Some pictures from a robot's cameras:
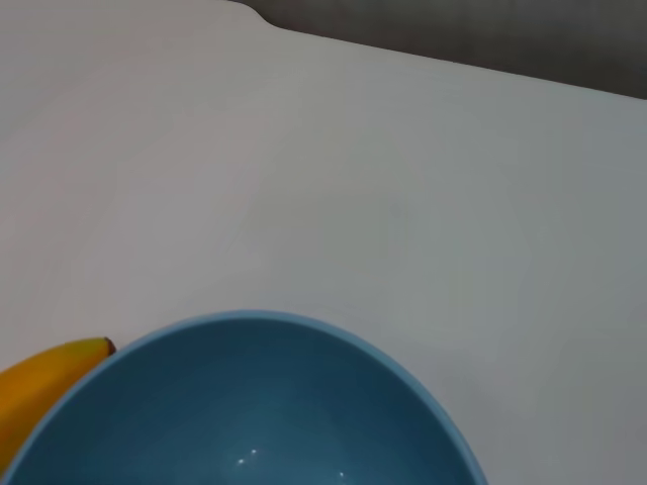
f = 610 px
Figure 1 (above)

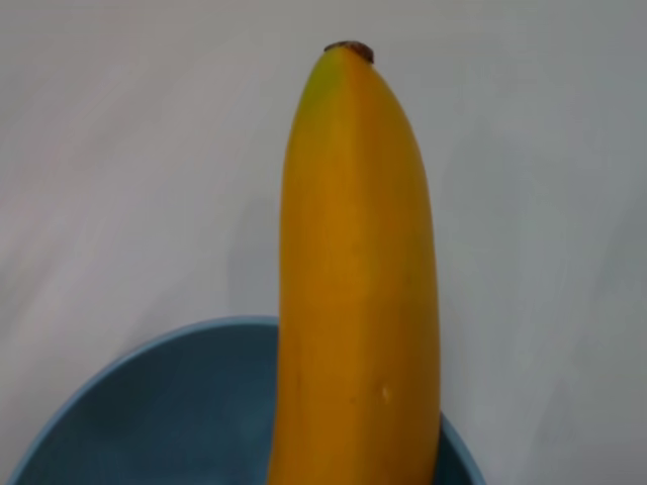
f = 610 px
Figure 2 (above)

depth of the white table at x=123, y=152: 0.326 m
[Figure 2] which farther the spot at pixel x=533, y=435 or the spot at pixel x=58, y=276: the spot at pixel x=58, y=276
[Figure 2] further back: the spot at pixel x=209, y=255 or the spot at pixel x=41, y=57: the spot at pixel x=41, y=57
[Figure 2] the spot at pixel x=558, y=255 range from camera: 0.249 m
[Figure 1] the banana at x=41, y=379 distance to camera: 0.276 m
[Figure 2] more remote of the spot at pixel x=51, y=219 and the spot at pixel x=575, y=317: the spot at pixel x=51, y=219
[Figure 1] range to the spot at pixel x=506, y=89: 0.444 m
